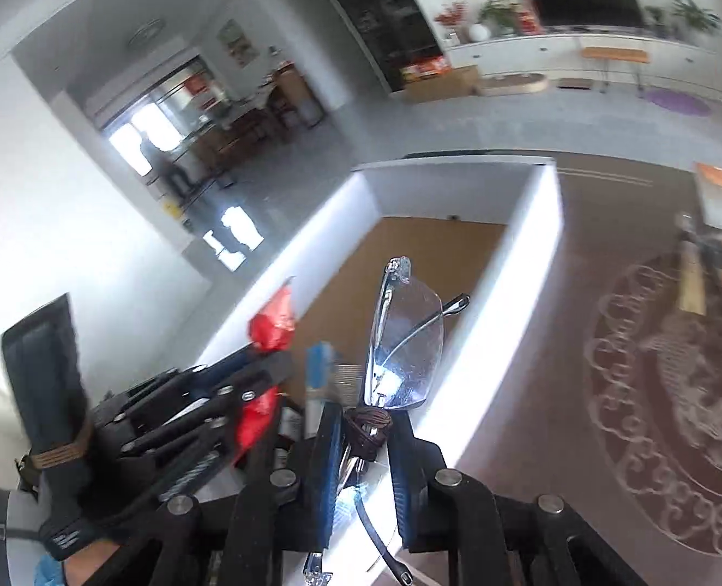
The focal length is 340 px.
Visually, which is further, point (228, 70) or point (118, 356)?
point (228, 70)

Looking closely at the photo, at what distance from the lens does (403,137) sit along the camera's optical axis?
2.278 m

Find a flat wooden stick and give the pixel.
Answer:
(692, 281)

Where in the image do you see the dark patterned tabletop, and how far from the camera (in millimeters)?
[629, 471], 172 millimeters

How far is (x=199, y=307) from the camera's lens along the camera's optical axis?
6.681 ft

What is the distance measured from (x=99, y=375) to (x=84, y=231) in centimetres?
88.4

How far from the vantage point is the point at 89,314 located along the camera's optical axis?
1491mm

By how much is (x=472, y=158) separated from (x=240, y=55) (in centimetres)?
522.5

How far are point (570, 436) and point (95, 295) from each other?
2134mm

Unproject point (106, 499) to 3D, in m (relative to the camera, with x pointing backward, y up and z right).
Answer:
(-0.088, -0.081, -0.106)

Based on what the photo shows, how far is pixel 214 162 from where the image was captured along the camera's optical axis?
3955 mm

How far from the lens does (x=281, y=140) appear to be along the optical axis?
414.5cm

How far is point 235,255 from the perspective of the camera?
2349 mm

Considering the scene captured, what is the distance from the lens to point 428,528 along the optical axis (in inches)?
2.50

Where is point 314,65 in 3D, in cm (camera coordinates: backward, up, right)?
(-361.8, 298.0, -59.4)

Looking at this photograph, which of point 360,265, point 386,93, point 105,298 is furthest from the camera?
point 386,93

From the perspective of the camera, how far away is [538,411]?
0.250 meters

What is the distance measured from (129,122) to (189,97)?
983 millimetres

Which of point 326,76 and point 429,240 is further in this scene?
point 326,76
